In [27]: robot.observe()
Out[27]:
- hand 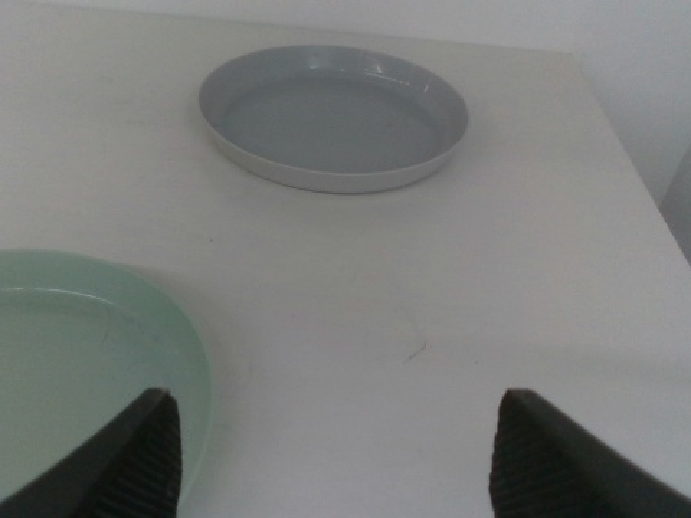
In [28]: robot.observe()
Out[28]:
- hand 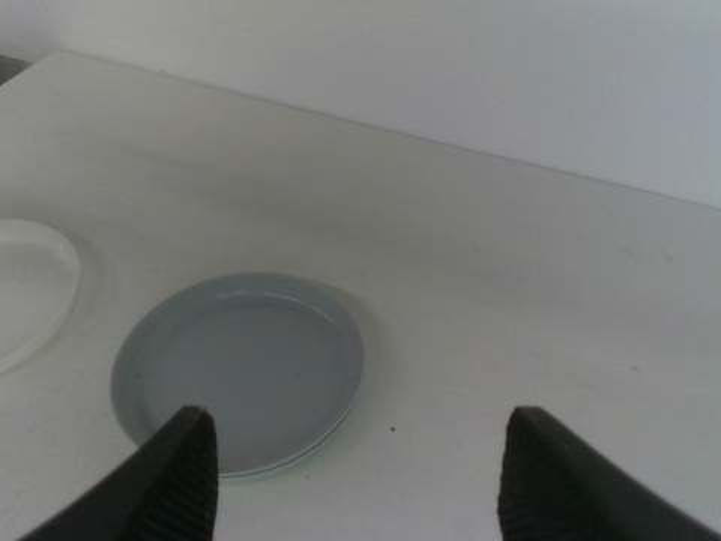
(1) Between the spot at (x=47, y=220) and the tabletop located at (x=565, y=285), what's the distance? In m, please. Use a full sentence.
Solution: The real-world distance between the spot at (x=47, y=220) and the tabletop located at (x=565, y=285) is approximately 0.476m.
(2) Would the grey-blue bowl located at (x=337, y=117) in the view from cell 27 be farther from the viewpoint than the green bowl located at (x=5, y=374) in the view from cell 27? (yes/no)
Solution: yes
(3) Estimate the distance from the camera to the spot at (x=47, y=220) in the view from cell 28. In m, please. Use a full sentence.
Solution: Measured from the camera, the spot at (x=47, y=220) in the view from cell 28 is 0.634m away.
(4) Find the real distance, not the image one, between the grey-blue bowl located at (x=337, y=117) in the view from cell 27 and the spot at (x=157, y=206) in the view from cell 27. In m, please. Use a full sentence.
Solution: Between the grey-blue bowl located at (x=337, y=117) in the view from cell 27 and the spot at (x=157, y=206) in the view from cell 27, the distance is 0.167m.
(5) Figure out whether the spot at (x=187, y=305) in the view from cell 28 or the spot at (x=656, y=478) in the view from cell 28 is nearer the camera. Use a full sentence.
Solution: The nearer to the camera, of the spot at (x=656, y=478) in the view from cell 28 and the spot at (x=187, y=305) in the view from cell 28, is the spot at (x=656, y=478) in the view from cell 28.
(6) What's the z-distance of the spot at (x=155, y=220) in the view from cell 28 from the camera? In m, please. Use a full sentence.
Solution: Along the camera's viewing axis, the spot at (x=155, y=220) in the view from cell 28 is 0.628m out.
